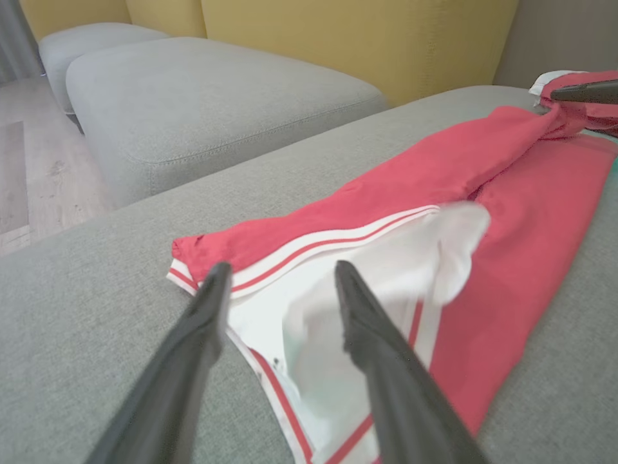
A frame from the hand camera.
estimated depth of the yellow backrest at pixel x=353, y=45 (inches): 29.6
the spot at pixel x=58, y=403-the spot at pixel x=498, y=25 closer to camera: spot at pixel x=58, y=403
lens-to-spot at pixel x=2, y=142 distance (inches): 53.9
measured distance the yellow backrest at pixel x=353, y=45 to the spot at pixel x=498, y=25 (inches): 12.1
depth of the spot at pixel x=273, y=236 (inches): 7.9
